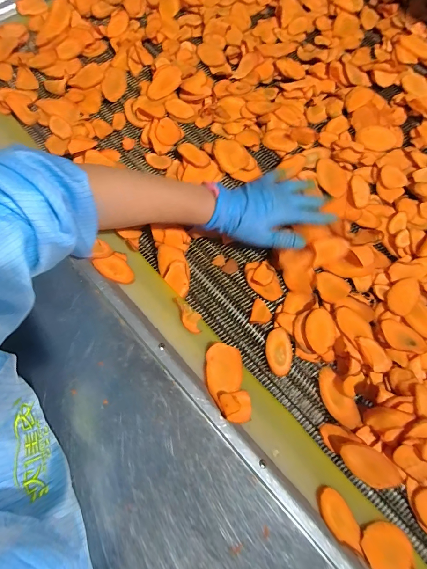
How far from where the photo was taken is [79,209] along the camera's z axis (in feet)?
0.954

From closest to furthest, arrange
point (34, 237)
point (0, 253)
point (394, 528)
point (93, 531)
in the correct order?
1. point (0, 253)
2. point (34, 237)
3. point (93, 531)
4. point (394, 528)

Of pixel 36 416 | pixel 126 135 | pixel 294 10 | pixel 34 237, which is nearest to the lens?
pixel 34 237

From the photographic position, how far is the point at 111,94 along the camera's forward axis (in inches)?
18.86

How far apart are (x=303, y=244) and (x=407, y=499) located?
1.088 feet

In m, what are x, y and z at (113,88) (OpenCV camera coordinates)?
(-0.174, -0.338, 0.483)

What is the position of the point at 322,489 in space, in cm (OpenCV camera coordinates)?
(11.6, 22.0, 34.7)

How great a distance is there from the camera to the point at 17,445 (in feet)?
0.751

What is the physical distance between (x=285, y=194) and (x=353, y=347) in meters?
0.218

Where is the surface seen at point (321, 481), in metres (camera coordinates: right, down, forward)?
(0.118, 0.217, 0.355)

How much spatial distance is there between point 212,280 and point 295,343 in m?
0.141

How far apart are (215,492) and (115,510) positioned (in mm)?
100

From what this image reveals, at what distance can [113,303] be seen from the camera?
0.354 metres

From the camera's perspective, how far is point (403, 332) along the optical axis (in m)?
0.409

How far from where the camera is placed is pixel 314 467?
35.9 cm

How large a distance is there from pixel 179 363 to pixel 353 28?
2.296ft

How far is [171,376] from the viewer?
1.115 feet

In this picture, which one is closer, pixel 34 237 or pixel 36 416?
pixel 34 237

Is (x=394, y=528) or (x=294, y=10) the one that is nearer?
(x=394, y=528)

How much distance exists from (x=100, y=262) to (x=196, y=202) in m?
0.141

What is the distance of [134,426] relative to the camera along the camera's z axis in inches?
12.96

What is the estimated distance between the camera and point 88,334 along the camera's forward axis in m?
0.345

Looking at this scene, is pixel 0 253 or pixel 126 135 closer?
pixel 0 253
